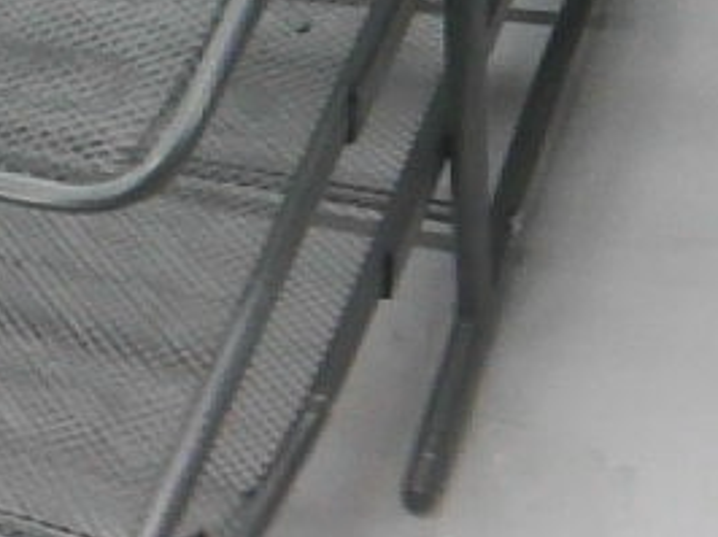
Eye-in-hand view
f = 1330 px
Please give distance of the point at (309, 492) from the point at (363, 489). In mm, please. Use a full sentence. The distance from the point at (309, 492) to the point at (363, 489) is 15 mm.
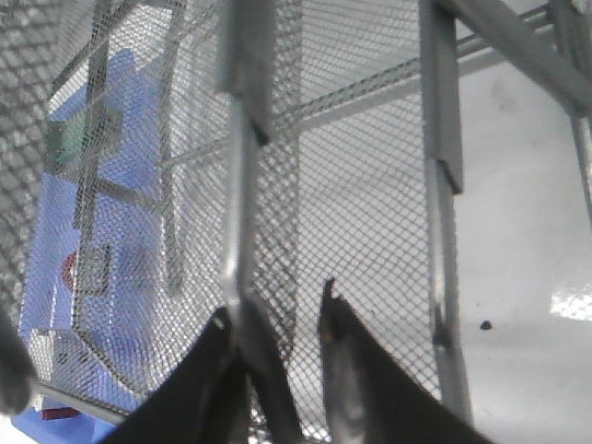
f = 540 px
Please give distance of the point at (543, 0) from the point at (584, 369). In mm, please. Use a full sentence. The distance from the point at (543, 0) to the point at (584, 369) is 128 mm.
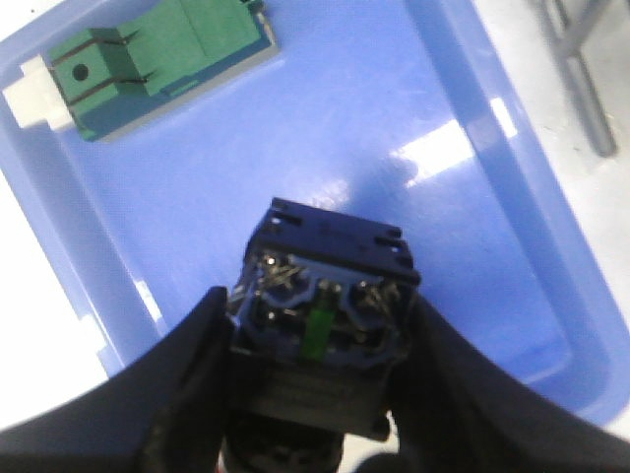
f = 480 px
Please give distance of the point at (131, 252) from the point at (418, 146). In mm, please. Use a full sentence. The distance from the point at (131, 252) to the point at (418, 146) is 182 mm.
